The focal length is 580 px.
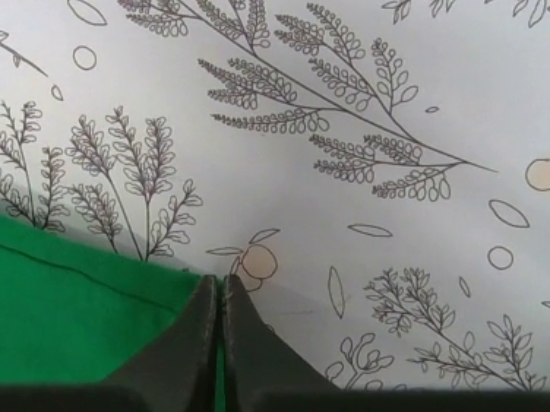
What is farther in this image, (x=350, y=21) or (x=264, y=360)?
(x=350, y=21)

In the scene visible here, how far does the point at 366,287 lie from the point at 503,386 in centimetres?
4.5

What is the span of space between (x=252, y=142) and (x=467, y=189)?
54 millimetres

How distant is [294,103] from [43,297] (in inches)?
3.37

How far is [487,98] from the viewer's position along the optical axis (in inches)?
5.60

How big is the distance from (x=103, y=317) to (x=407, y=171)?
8.9 centimetres

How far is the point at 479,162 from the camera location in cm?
14.5

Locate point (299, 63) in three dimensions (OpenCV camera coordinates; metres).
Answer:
(0.006, -0.035, 0.142)

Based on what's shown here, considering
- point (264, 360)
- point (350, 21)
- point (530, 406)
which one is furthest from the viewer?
point (350, 21)

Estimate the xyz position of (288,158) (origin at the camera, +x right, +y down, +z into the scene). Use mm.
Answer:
(3, -12, 146)

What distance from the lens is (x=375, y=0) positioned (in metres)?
0.14

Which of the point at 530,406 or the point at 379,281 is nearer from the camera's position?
the point at 530,406

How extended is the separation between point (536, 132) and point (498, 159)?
11 millimetres

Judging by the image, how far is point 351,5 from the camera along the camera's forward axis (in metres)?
0.14

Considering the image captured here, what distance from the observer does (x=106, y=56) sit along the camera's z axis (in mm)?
143

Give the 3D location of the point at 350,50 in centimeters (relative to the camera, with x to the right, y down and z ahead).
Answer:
(1.8, -3.8, 14.1)

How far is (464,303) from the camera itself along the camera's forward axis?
0.15 metres

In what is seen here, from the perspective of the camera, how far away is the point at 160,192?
0.15 meters

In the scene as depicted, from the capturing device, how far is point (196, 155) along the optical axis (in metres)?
0.15

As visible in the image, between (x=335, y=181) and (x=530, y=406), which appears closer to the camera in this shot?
(x=530, y=406)

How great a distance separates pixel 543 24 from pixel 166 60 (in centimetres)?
9.0

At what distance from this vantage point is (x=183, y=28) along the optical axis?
0.464 ft

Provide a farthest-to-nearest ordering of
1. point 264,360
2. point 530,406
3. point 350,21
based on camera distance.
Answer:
point 350,21 > point 264,360 > point 530,406
